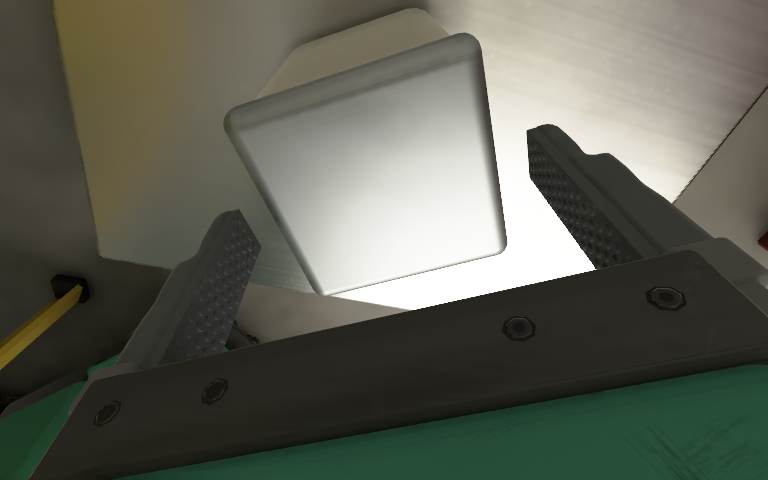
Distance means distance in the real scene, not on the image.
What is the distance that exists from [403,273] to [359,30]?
0.129 metres

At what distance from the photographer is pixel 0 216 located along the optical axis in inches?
15.45

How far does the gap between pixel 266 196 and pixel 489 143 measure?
0.086m

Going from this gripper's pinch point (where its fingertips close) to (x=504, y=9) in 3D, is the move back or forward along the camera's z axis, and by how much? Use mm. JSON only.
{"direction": "forward", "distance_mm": 78}

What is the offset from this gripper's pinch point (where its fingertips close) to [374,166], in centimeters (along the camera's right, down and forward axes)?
(-0.3, -0.9, -0.8)

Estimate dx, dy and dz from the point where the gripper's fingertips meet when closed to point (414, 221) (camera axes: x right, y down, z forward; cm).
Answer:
(1.3, 1.1, 0.7)

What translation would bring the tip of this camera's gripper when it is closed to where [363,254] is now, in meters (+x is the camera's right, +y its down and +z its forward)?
(-0.008, 0.024, 0.016)

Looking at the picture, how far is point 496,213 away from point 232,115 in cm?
10.5

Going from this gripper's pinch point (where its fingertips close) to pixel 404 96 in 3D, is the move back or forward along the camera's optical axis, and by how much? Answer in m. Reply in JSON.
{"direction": "back", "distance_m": 0.023}

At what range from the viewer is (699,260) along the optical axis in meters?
0.059

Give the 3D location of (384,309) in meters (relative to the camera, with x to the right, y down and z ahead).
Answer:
(0.001, 0.087, 0.488)

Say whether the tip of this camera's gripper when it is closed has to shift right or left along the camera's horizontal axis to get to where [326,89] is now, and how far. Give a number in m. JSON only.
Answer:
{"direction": "left", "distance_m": 0.018}

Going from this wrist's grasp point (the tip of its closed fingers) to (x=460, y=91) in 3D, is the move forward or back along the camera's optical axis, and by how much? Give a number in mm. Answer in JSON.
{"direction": "back", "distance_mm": 23}

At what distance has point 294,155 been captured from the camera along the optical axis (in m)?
0.140

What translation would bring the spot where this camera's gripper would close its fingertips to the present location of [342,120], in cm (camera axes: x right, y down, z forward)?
(-1.3, -2.2, -1.8)

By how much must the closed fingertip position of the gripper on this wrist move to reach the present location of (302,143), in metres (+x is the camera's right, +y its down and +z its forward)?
(-0.028, -0.016, -0.014)

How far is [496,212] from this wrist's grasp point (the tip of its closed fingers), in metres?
0.047

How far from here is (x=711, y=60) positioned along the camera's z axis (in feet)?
0.820

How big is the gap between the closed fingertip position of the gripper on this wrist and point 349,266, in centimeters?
3.9

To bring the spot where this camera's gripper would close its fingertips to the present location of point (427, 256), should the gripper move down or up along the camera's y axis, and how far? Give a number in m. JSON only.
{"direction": "down", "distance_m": 0.025}
